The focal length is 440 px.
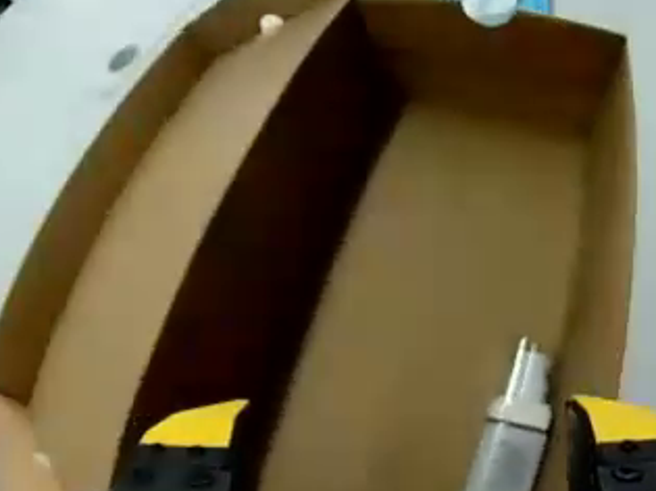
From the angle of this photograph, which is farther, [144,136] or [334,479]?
[144,136]

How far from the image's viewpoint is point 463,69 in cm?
23.3

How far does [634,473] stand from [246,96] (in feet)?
0.71

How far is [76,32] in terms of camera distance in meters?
0.46

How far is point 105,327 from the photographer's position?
18.8 centimetres

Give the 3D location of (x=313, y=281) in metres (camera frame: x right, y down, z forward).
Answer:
(-0.008, 0.020, 0.239)

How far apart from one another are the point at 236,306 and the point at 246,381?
4.1 cm

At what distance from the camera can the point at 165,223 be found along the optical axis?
194 mm

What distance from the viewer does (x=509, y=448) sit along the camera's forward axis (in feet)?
0.53

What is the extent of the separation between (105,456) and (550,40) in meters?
0.27

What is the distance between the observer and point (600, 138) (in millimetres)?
202

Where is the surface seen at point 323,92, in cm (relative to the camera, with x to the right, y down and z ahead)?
(-0.4, -7.7, 21.5)

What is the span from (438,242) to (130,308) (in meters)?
0.16

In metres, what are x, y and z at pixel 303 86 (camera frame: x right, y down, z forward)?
(-0.014, -0.074, 0.198)

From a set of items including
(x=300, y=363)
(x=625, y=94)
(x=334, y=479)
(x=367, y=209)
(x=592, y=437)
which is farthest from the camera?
(x=367, y=209)

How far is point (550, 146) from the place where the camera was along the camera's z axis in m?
0.25

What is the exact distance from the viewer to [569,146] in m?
0.24

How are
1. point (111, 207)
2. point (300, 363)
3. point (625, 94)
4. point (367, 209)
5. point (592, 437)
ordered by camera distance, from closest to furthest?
point (592, 437) → point (625, 94) → point (300, 363) → point (367, 209) → point (111, 207)

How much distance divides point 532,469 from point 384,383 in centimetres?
8.3

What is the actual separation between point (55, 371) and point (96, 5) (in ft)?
1.64

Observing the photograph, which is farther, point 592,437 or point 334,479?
point 334,479

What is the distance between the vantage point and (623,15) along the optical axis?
286 millimetres

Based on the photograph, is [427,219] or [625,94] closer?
[625,94]
